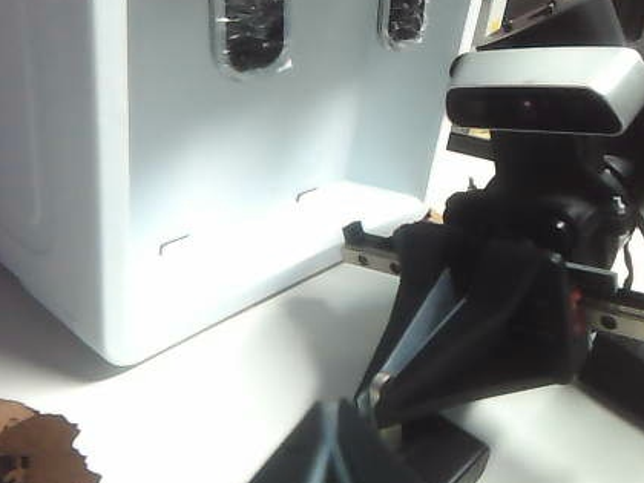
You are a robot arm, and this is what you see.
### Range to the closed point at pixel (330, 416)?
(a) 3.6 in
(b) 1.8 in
(a)

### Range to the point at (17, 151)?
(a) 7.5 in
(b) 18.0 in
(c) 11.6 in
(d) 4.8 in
(c)

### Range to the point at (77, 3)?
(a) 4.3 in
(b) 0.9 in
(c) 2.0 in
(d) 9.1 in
(d)

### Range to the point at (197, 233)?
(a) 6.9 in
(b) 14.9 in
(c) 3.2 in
(b)

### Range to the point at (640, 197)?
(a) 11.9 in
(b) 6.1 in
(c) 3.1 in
(a)

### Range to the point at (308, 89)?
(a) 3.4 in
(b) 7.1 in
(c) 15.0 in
(c)

